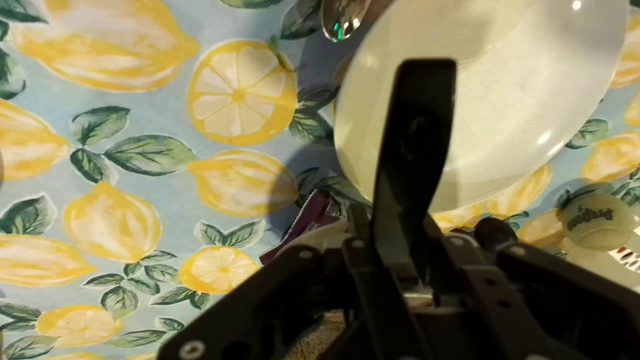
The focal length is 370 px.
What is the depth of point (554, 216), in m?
0.441
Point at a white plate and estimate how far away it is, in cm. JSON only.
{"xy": [534, 48], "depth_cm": 26.8}
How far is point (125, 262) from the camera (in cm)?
32.6
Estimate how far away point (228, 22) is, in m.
0.216
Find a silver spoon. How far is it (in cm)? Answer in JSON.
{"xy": [338, 21], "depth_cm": 21.0}
